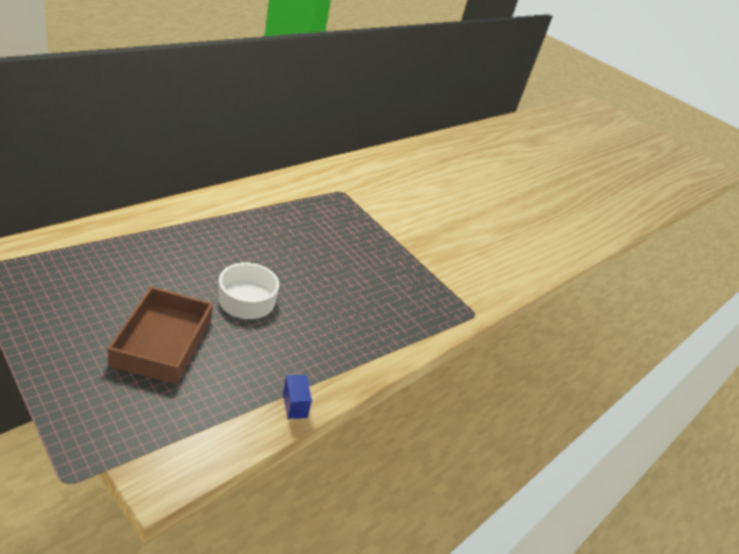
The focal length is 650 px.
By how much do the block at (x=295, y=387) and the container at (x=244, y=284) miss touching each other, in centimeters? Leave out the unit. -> 14.1
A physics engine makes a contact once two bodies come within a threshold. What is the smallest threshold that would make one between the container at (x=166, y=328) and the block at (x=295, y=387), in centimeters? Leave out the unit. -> 13.0
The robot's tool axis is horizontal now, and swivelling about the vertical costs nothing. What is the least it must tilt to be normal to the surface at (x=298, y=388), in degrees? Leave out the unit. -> 89
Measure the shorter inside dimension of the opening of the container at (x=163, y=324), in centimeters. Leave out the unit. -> 8.3
